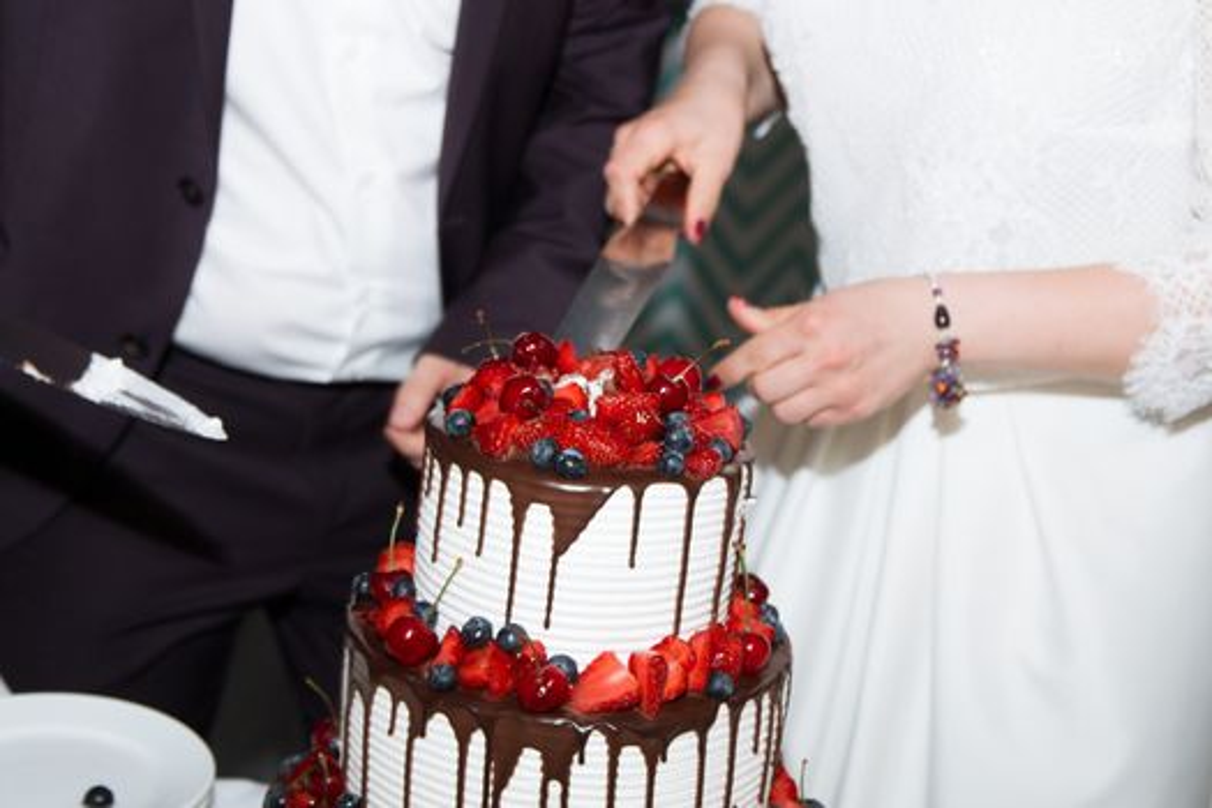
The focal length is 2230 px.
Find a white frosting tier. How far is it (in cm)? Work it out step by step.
Location: (587, 564)
Edge pixels: (416, 552), (732, 569)
Size in the image = √((732 − 416)² + (569 − 552)²) = 316 px
Physical size ≈ 14.5 cm
Depth = focal length × physical size / size in the image = 2230 × 14.5 / 316 = 102.3 cm
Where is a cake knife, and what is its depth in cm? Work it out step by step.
Location: (629, 271)
Edge pixels: (580, 349), (684, 174)
Size in the image = √((684 − 580)² + (349 − 174)²) = 204 px
Physical size ≈ 11.5 cm
Depth = focal length × physical size / size in the image = 2230 × 11.5 / 204 = 125.7 cm
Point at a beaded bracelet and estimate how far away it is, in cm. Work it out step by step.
Location: (945, 354)
Edge pixels: (933, 275), (949, 407)
Size in the image = √((949 − 933)² + (407 − 275)²) = 133 px
Physical size ≈ 7.1 cm
Depth = focal length × physical size / size in the image = 2230 × 7.1 / 133 = 119.0 cm
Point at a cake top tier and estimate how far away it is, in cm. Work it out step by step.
Location: (594, 412)
Edge pixels: (442, 398), (744, 428)
Size in the image = √((744 − 442)² + (428 − 398)²) = 303 px
Physical size ≈ 14.0 cm
Depth = focal length × physical size / size in the image = 2230 × 14.0 / 303 = 103.0 cm
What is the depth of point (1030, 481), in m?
1.292
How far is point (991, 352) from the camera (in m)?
1.193
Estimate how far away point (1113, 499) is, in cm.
127.7
